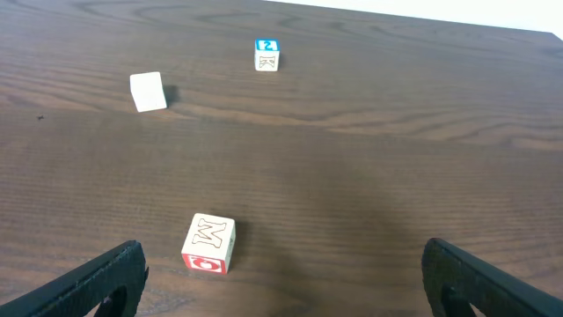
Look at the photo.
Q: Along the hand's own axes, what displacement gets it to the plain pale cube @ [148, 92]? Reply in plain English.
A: 14.0 centimeters to the left, 0.8 centimeters up and 22.8 centimeters forward in the gripper frame.
